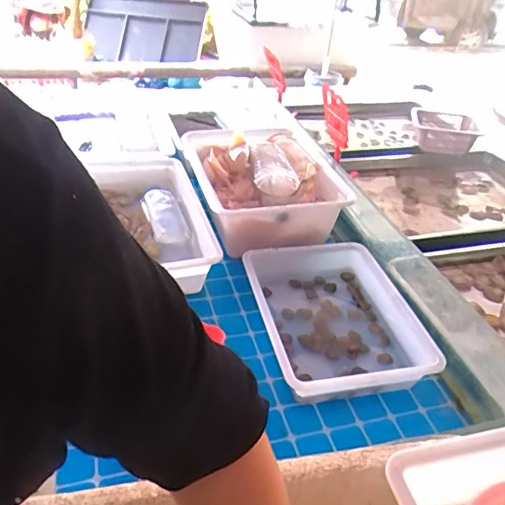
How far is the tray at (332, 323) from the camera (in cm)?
84.9
